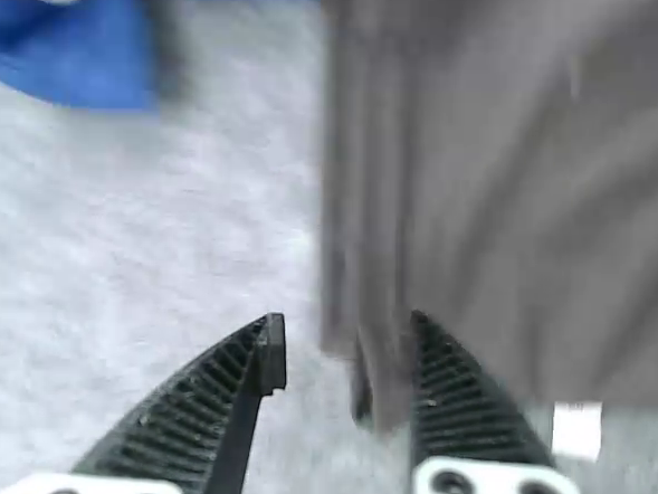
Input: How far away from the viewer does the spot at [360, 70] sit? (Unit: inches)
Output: Approximately 6.4 in
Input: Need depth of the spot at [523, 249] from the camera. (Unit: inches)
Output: Approximately 6.7 in
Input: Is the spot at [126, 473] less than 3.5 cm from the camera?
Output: No
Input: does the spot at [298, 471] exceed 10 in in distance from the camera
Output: No
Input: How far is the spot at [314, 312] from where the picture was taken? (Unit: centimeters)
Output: Approximately 17.6 cm
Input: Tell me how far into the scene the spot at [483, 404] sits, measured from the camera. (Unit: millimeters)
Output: Approximately 96 mm
